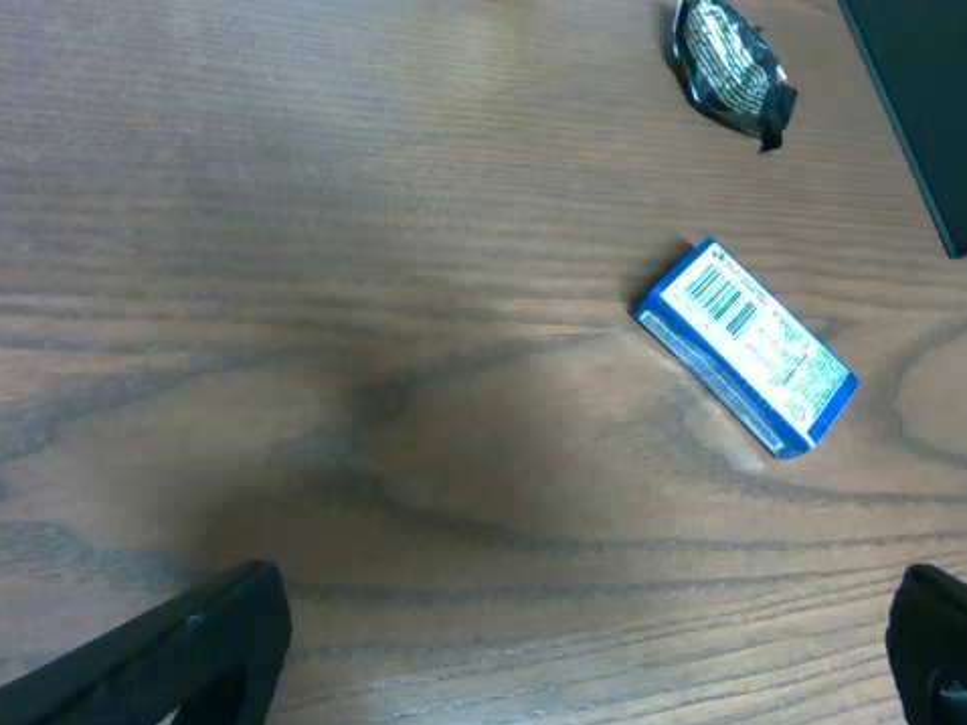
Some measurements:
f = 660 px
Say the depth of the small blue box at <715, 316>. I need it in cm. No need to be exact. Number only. 22
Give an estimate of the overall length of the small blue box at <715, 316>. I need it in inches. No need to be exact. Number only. 3
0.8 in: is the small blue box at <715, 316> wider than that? yes
